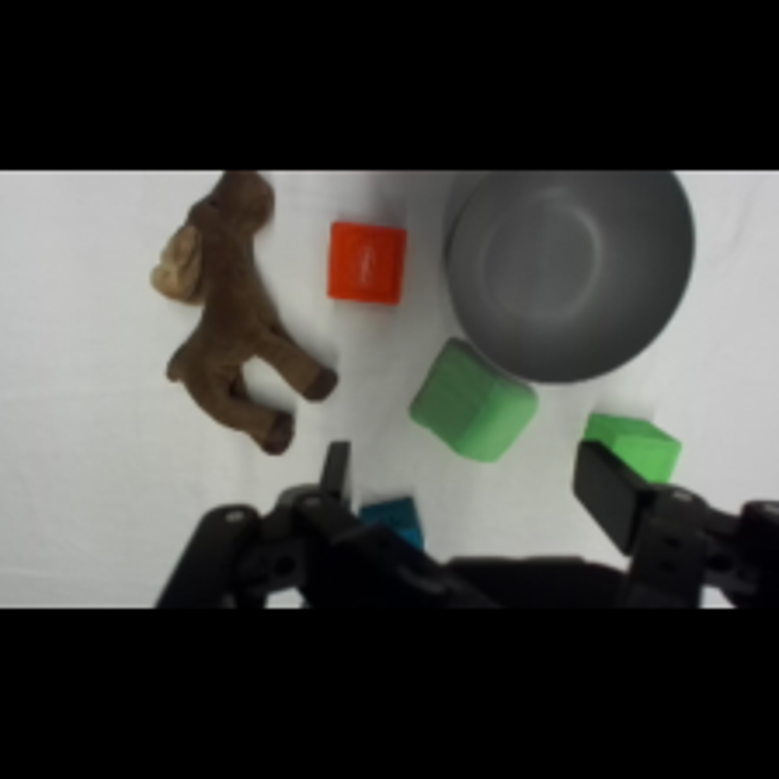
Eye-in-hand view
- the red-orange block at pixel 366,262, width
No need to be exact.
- about 54 mm
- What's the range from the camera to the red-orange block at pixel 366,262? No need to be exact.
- about 313 mm
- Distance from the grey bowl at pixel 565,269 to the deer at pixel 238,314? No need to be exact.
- about 271 mm
